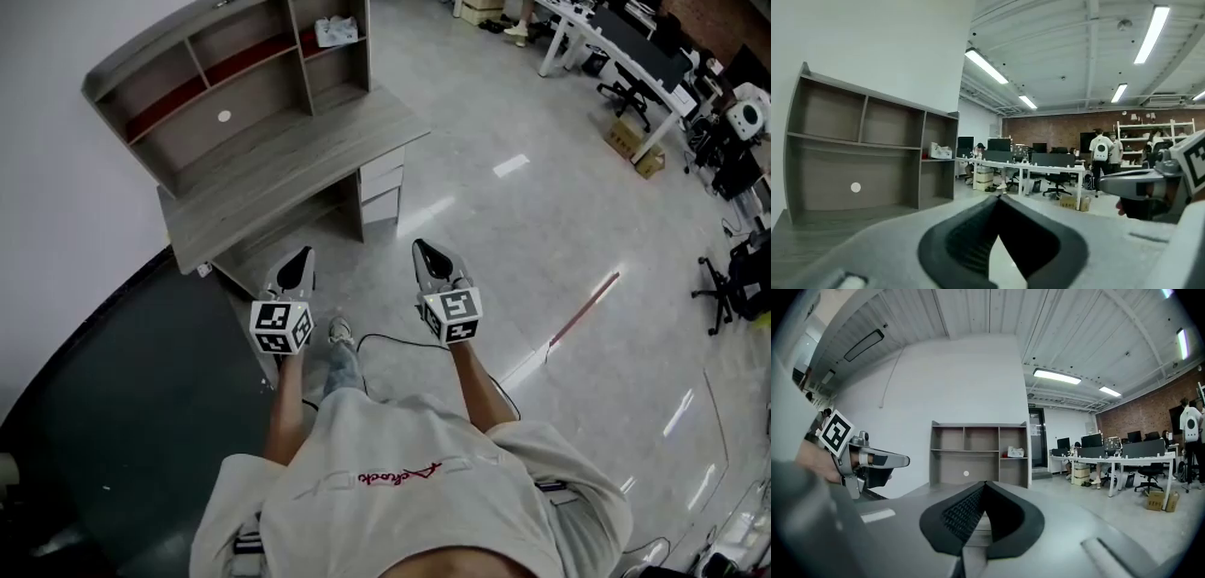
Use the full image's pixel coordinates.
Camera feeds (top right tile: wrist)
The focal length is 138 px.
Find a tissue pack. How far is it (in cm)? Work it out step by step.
Pixel: (940, 151)
Edges: (930, 149), (952, 152)
Size in pixels = √((952 − 930)² + (152 − 149)²) = 22 px
Actual size ≈ 13.4 cm
Depth = focal length × actual size ÷ size in pixels = 138 × 13.4 ÷ 22 = 84.1 cm
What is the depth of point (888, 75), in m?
0.621
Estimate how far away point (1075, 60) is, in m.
2.476
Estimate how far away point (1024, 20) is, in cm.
169.2
